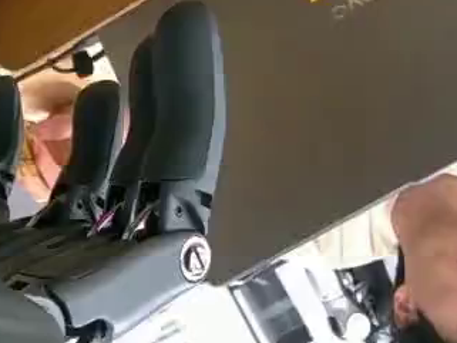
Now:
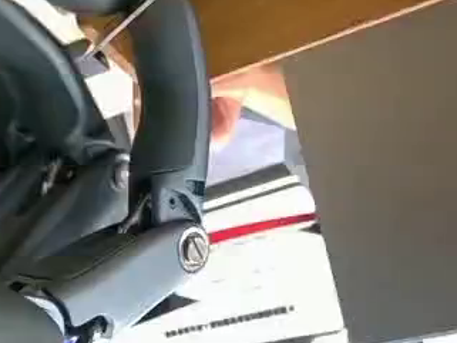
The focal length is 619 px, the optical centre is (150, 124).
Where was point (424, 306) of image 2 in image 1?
[260, 239]
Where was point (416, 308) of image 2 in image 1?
[254, 242]
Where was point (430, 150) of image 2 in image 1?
[242, 121]
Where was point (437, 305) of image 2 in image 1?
[268, 235]
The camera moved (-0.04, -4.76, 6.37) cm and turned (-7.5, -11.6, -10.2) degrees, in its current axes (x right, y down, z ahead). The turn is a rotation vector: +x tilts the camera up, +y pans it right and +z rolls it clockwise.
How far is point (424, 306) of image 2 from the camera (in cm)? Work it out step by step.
In image 1: (260, 239)
Lens distortion: small
Without the rotation = (260, 239) rotated by (7.5, 11.6, 10.2) degrees = (376, 191)
Parallax in y = 191 - 306 = -115 px
Pixels from centre = 191 - 124 = 67 px
Depth = (focal length * move down - pixels from centre * move ahead) / parallax = (619 * (-4.76) - 67 * 6.37) / (-115) = (-2946.44 - 426.79) / (-115) = -3373.23 / (-115) = 29.3 cm
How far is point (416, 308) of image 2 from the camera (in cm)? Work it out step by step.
In image 1: (254, 242)
Lens distortion: small
Without the rotation = (254, 242) rotated by (7.5, 11.6, 10.2) degrees = (369, 192)
Parallax in y = 192 - 308 = -116 px
Pixels from centre = 192 - 124 = 68 px
Depth = (focal length * move down - pixels from centre * move ahead) / parallax = (619 * (-4.76) - 68 * 6.37) / (-116) = (-2946.44 - 433.16) / (-116) = -3379.6 / (-116) = 29.1 cm
